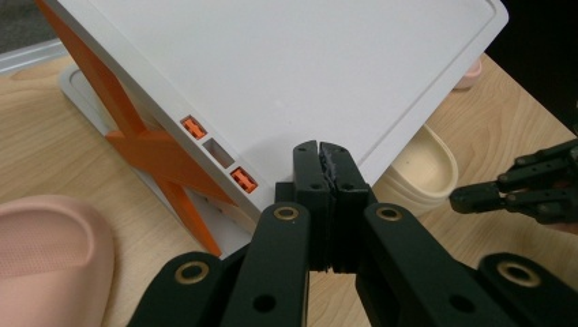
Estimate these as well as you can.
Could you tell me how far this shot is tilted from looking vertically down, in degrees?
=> 30
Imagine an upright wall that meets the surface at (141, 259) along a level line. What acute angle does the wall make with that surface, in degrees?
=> 90
